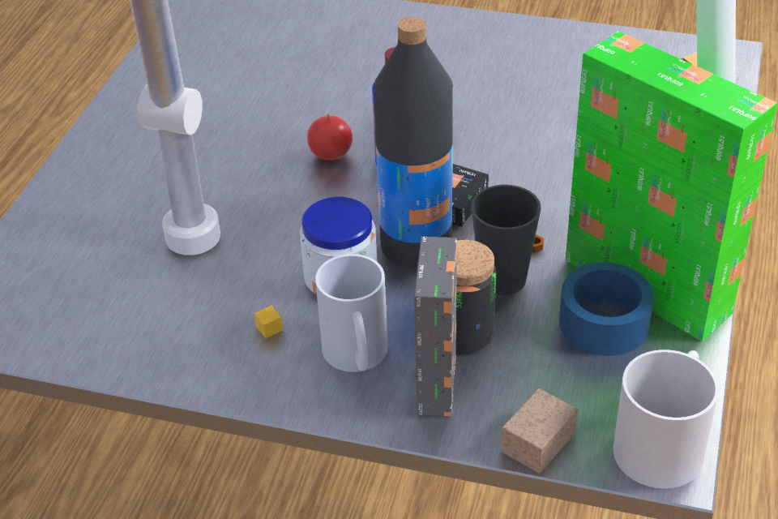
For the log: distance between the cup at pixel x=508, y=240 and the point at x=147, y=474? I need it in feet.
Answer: about 3.8 feet
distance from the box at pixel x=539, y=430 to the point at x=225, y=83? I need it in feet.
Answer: about 2.6 feet
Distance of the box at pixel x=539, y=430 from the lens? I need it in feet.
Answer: about 4.2 feet
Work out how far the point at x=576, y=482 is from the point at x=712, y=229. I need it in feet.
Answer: about 1.0 feet
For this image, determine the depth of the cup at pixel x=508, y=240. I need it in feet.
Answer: about 4.6 feet
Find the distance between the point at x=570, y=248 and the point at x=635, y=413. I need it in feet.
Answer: about 1.1 feet
